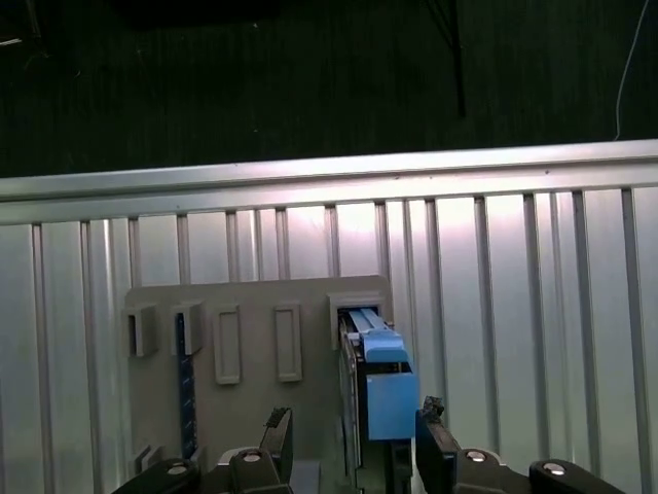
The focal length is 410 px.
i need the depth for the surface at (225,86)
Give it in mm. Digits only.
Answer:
1119
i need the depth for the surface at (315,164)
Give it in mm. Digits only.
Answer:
322
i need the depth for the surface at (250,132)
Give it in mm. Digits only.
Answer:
1116
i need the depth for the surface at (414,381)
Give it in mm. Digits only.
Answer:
167
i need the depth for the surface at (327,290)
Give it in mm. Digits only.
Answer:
315
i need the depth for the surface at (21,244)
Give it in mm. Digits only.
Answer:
322
